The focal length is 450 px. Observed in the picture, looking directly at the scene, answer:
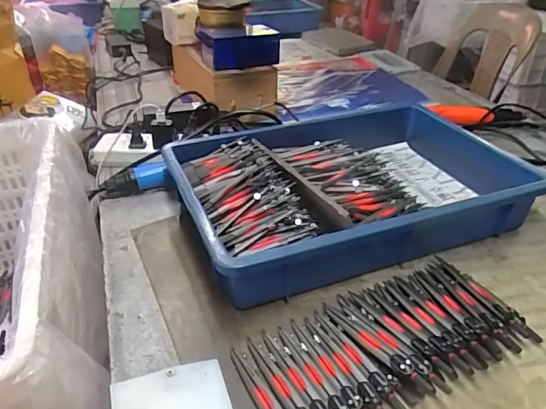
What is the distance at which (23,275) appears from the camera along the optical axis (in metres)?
0.377

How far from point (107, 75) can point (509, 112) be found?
0.929 metres

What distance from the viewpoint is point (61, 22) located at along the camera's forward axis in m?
1.177

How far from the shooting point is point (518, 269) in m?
0.530

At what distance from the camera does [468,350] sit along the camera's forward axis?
1.315ft

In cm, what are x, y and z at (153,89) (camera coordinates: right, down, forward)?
(-29.2, -28.1, 111.1)

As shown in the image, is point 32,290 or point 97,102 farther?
point 97,102

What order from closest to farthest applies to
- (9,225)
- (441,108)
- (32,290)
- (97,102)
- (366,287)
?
(32,290) < (366,287) < (9,225) < (441,108) < (97,102)

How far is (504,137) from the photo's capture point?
0.837 metres

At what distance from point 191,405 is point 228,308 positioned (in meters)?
0.122

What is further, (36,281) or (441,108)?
(441,108)

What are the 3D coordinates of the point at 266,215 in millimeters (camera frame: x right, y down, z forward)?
(-7, 13, 543)

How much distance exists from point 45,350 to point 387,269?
1.185ft

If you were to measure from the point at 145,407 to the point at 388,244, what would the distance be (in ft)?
0.948

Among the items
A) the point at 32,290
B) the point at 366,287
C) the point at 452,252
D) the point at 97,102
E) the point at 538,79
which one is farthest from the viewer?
the point at 538,79

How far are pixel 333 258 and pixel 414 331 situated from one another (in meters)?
0.104

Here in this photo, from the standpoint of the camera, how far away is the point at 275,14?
141.8cm

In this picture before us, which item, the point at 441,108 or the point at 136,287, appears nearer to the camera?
the point at 136,287

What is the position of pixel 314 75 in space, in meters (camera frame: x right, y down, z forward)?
(0.106, -0.327, 1.153)

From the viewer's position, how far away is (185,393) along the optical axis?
380 millimetres

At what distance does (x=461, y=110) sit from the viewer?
0.855 metres

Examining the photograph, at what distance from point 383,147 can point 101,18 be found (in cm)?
135.3

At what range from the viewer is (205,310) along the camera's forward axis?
47.4 centimetres
